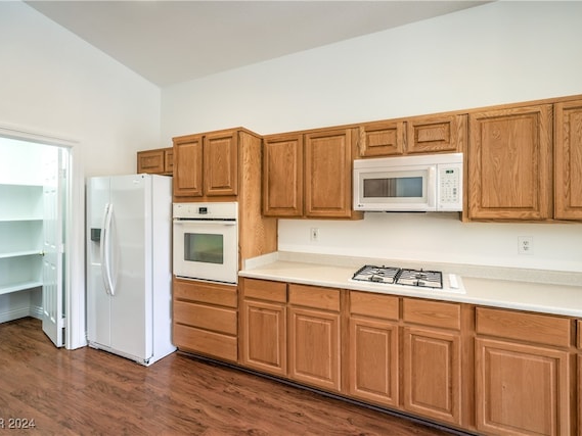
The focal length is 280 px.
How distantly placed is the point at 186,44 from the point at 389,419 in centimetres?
378

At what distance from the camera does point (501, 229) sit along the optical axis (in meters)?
2.02

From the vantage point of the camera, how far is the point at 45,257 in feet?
11.3

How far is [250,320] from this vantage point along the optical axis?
241 cm

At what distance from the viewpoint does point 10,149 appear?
3.66 meters

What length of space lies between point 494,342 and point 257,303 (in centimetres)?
167

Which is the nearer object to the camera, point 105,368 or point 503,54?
point 503,54

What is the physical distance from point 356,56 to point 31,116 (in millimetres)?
3054

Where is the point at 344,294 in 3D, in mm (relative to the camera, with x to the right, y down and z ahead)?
(391, 558, 2014)

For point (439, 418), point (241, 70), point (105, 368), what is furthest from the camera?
point (241, 70)

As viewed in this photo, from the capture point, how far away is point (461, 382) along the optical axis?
167 centimetres

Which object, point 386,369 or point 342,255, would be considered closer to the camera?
point 386,369

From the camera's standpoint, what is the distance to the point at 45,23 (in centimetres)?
281

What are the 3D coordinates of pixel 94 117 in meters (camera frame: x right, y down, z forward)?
(-2.15, -1.10, 3.19)

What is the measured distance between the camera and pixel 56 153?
3.17 meters

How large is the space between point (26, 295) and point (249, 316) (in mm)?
3607

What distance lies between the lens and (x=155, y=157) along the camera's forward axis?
134 inches

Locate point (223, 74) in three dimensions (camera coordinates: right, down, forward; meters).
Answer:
(-0.79, -1.71, 3.36)

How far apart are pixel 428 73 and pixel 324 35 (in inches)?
40.0

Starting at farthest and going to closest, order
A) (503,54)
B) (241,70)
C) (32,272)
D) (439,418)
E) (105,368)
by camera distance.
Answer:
1. (32,272)
2. (241,70)
3. (105,368)
4. (503,54)
5. (439,418)

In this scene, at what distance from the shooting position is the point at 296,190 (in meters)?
2.51

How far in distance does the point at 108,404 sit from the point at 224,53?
332 cm
